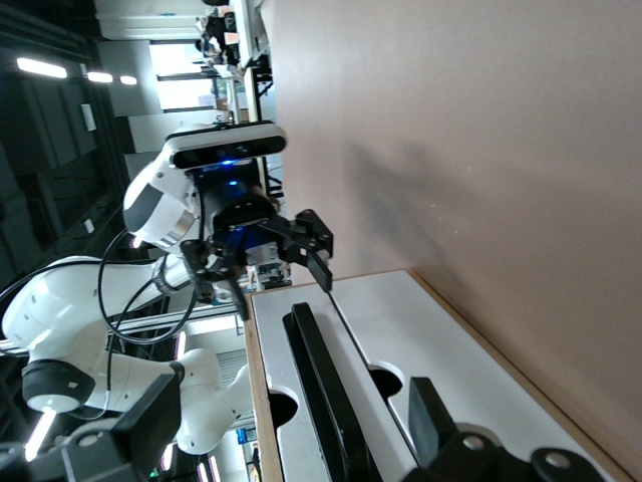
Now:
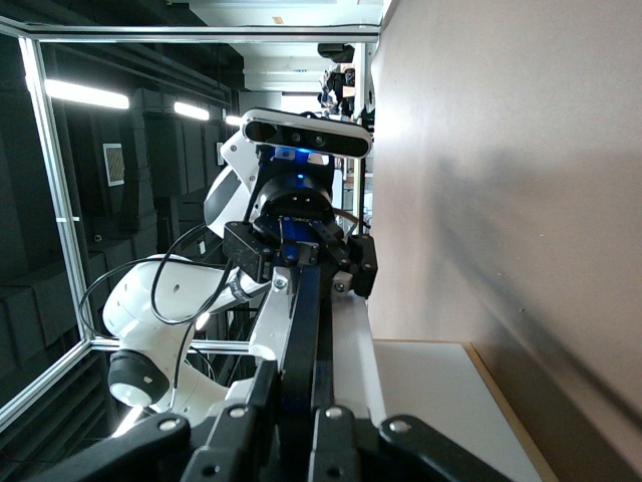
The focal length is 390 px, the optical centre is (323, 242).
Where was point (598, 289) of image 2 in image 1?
[520, 204]
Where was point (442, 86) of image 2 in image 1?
[354, 37]
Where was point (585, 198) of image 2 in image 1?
[505, 135]
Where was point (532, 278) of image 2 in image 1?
[464, 204]
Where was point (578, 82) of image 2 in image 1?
[492, 39]
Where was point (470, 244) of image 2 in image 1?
[401, 183]
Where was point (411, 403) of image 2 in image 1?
[381, 322]
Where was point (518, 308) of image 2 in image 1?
[453, 230]
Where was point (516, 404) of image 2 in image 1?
[458, 305]
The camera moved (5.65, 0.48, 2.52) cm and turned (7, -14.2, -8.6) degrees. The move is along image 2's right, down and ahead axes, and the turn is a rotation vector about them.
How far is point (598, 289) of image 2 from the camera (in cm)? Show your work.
Same point in image 1: (520, 204)
Lens distortion: small
Corrected for the turn = (520, 204) rotated by (-7, 14.2, 8.6) degrees = (662, 293)
Disparity in x = 662 − 598 = 64 px
Pixels from centre = 662 − 323 = 339 px
Depth = (focal length × move right − pixels from centre × move ahead) / disparity = (390 × 5.65 − 339 × 2.52) / 64 = (2203.5 − 854.28) / 64 = 1349.22 / 64 = 21.1 cm
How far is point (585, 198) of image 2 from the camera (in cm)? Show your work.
Same point in image 1: (505, 135)
Lens distortion: small
Corrected for the turn = (505, 135) rotated by (-7, 14.2, 8.6) degrees = (648, 211)
Disparity in x = 648 − 585 = 63 px
Pixels from centre = 648 − 323 = 325 px
Depth = (focal length × move right − pixels from centre × move ahead) / disparity = (390 × 5.65 − 325 × 2.52) / 63 = (2203.5 − 819) / 63 = 1384.5 / 63 = 22.0 cm
